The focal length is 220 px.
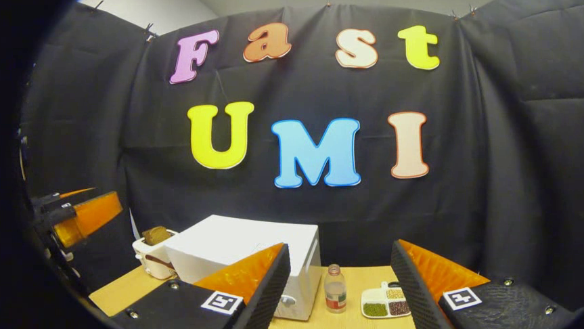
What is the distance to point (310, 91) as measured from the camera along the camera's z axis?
0.818m

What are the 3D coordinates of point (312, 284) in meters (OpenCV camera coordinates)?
(0.038, 0.383, 0.525)

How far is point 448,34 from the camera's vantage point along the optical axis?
2.175ft

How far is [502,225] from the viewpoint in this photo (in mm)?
470

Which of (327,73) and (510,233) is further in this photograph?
(327,73)

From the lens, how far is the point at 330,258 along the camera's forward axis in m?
0.853

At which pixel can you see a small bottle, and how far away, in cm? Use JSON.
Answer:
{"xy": [335, 290], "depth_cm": 45.9}

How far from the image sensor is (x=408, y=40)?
2.376 feet

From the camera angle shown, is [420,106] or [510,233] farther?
[420,106]

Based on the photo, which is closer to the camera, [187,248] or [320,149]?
[187,248]

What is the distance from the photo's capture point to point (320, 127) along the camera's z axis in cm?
82.6

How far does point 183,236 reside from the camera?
1.788ft

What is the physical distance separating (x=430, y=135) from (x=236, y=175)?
83.2cm

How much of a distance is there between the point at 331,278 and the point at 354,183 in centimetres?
45.7

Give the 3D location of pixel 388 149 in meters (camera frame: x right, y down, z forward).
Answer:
(0.373, -0.063, 0.785)

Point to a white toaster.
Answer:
(152, 252)

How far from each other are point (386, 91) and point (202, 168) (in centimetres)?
87.5

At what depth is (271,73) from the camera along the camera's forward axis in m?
0.833

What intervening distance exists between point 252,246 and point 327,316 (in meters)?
0.318
